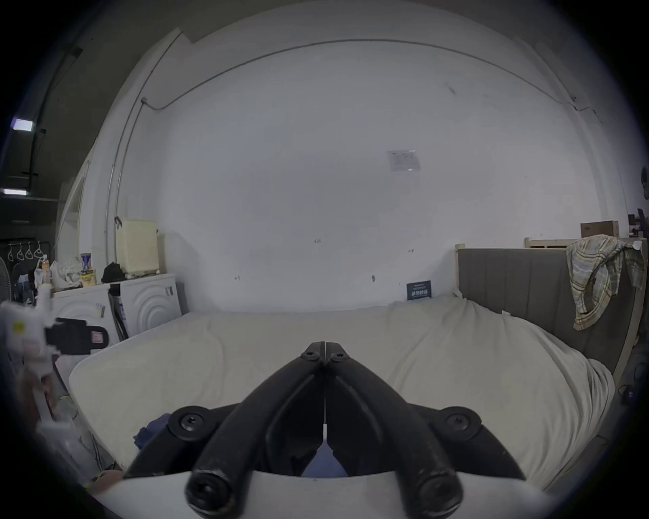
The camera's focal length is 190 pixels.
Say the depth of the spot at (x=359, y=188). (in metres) 1.216
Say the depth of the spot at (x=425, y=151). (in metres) 1.143
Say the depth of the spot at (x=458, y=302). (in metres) 0.888
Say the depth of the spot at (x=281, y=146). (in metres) 1.267
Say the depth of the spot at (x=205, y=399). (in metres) 0.377
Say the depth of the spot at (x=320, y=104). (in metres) 1.216
